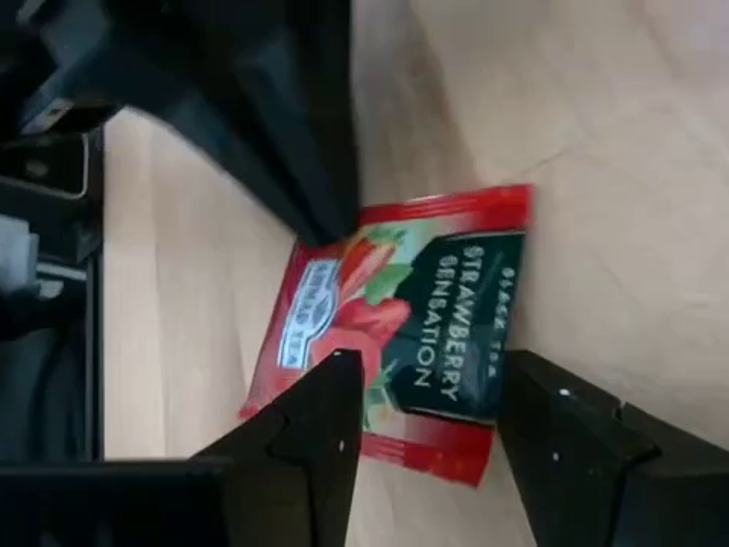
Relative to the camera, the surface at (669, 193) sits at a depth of 9 cm.
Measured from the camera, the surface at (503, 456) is 10 cm away.
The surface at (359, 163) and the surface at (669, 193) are 7 cm apart.
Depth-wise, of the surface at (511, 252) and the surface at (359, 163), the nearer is the surface at (511, 252).
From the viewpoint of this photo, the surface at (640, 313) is 9 cm away.
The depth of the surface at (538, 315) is 10 cm.
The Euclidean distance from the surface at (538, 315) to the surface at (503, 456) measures 3 cm.
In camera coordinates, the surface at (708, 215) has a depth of 8 cm.
